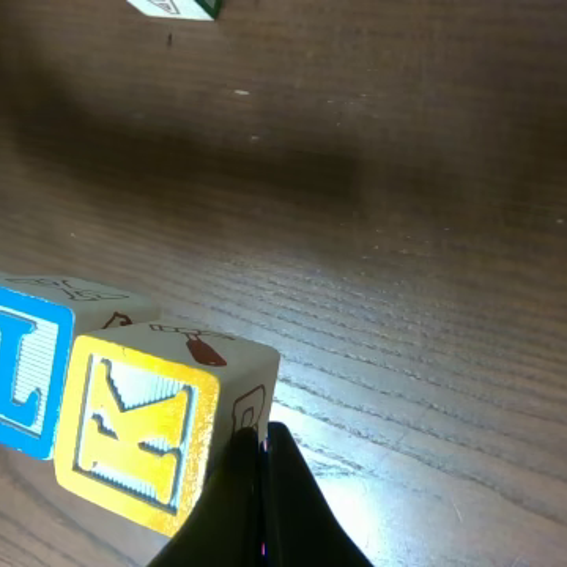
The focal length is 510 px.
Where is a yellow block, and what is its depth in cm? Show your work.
Location: (134, 430)
Opposite edges: (109, 509), (155, 357)
Size in pixels = sqrt((155 - 109)**2 + (509 - 357)**2) = 159 px
Real size ~ 2.8 cm
Distance = focal length * real size / size in pixels = 510 * 2.8 / 159 = 9.0 cm
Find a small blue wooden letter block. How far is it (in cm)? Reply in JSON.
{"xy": [11, 328], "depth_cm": 10.2}
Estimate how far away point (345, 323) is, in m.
0.182
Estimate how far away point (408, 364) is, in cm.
17.6
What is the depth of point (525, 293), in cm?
16.3
